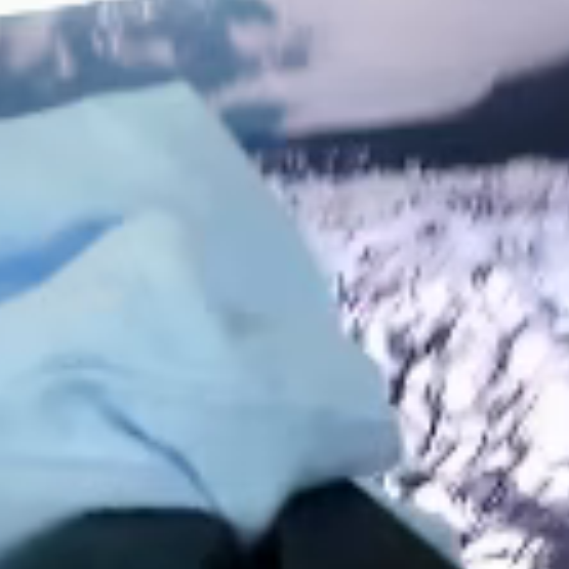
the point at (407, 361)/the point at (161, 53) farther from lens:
The point at (161, 53)
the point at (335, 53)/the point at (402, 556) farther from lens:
The point at (335, 53)
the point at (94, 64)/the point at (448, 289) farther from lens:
The point at (94, 64)
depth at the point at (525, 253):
25.2 inches
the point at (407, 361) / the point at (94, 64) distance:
12.4 inches
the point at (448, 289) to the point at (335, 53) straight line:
7.4 inches
